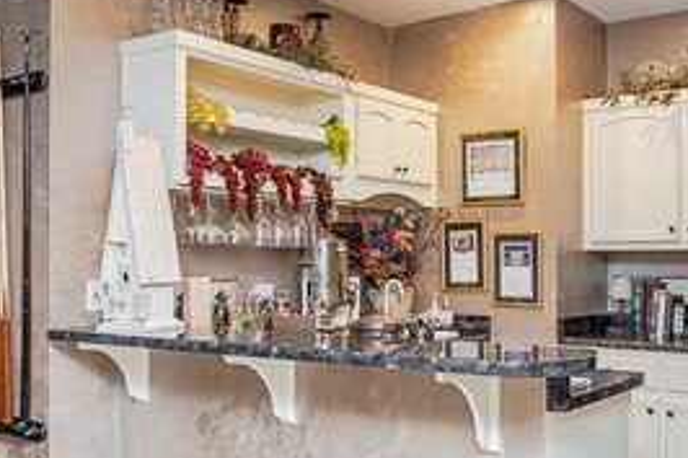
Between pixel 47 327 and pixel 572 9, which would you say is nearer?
pixel 47 327

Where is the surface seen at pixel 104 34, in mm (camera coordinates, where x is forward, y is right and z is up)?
(3388, -906, 745)

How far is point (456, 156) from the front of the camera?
14.6 feet

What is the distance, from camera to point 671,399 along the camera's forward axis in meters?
3.73

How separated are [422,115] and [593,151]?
36.5 inches

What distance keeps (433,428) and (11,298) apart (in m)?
1.82

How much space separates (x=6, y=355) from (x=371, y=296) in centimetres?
183

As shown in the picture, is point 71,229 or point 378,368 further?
point 71,229

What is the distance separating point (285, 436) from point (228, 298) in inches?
35.8

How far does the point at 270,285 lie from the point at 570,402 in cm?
206

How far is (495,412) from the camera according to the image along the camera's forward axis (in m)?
2.22

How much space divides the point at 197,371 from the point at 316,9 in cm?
210

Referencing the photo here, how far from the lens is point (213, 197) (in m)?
3.39

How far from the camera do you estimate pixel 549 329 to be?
409 centimetres

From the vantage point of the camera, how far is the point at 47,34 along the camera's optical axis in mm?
3249

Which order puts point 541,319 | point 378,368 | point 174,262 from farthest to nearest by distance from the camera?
point 541,319
point 174,262
point 378,368

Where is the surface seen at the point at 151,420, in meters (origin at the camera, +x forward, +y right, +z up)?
(3.30, -0.73, -0.75)

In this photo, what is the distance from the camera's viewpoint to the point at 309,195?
12.0 feet

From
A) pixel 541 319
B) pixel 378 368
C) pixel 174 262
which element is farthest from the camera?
pixel 541 319

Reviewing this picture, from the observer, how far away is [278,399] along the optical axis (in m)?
2.75

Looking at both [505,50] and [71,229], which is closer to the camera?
[71,229]

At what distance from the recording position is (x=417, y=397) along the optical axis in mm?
2447

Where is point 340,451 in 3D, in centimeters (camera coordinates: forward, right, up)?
(265, 0, -71)
